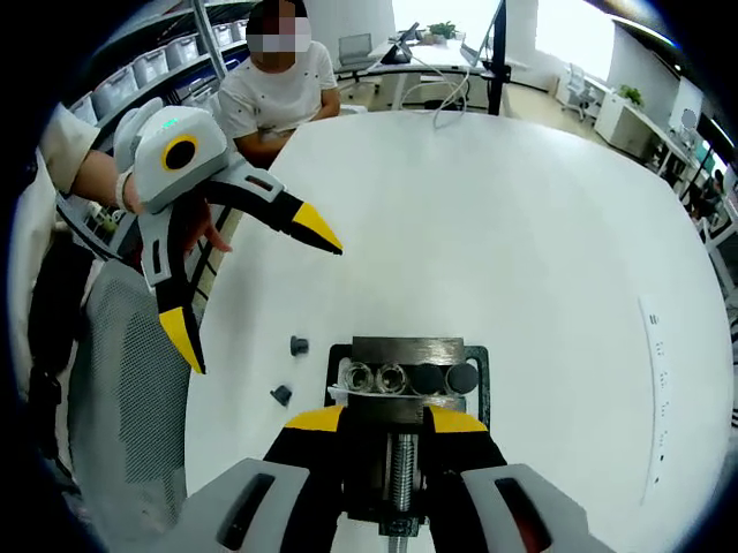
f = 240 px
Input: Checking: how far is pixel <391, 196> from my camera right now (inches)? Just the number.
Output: 11.6
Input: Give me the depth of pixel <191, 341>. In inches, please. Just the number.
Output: 4.9
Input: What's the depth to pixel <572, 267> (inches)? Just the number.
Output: 8.7
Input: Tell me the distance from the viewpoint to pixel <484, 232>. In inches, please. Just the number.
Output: 10.0
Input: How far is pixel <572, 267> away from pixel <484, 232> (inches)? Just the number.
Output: 4.6
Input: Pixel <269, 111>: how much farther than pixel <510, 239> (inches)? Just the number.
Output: 14.0
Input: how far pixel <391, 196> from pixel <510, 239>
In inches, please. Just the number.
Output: 6.1
